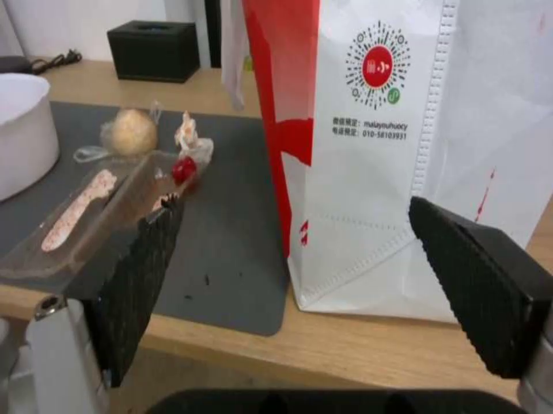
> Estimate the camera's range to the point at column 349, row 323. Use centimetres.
31.2 cm
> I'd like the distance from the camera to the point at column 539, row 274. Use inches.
3.0 in
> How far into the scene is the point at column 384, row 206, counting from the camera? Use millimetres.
251 mm
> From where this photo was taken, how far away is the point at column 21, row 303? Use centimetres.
32.7 cm
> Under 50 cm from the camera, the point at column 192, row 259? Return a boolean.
True
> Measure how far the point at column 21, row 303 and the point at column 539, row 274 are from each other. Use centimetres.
45.3 cm
